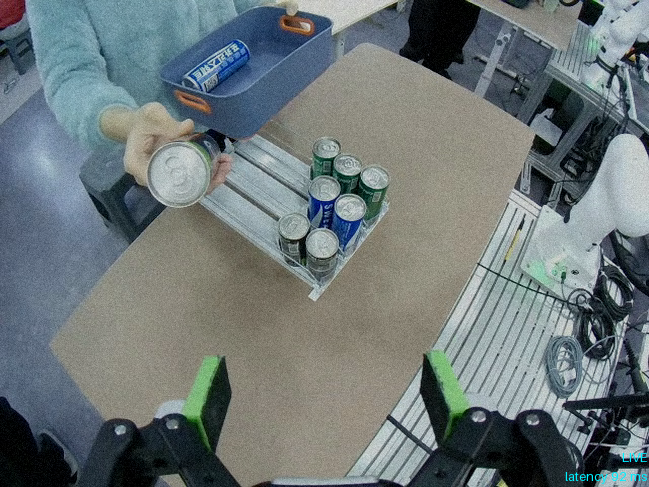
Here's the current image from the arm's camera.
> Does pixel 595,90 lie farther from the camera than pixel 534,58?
nope
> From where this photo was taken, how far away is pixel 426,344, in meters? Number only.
0.64
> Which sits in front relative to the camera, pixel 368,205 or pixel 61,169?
pixel 368,205
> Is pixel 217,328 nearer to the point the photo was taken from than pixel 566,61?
yep
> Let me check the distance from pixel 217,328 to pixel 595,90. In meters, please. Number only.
1.85
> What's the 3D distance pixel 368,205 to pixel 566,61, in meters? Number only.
1.61
